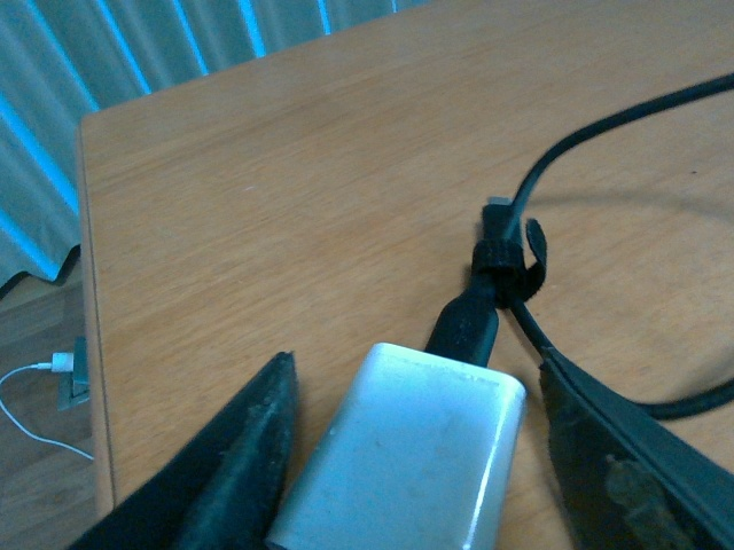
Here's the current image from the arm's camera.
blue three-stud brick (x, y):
Not in frame.
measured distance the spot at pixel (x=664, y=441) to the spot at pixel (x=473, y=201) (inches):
5
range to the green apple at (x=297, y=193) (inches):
No green apple visible.
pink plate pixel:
Not in view.
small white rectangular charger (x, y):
(x=401, y=458)
